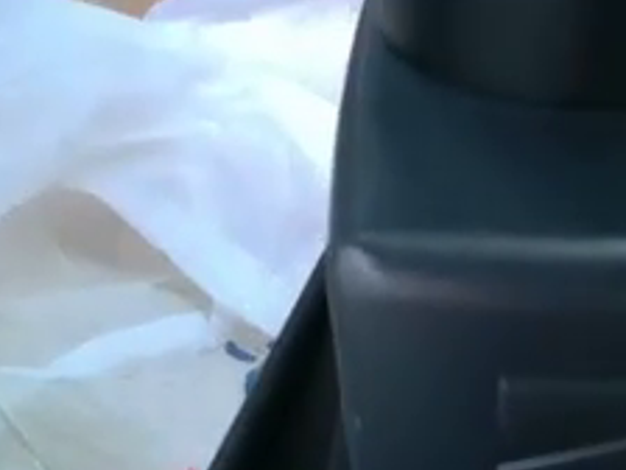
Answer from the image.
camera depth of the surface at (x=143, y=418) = 17.5 centimetres
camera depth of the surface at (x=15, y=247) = 21.6 centimetres
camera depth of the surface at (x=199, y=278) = 19.8 centimetres
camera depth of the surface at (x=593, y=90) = 5.9 centimetres
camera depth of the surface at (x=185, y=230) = 20.5 centimetres
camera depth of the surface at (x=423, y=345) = 5.4 centimetres
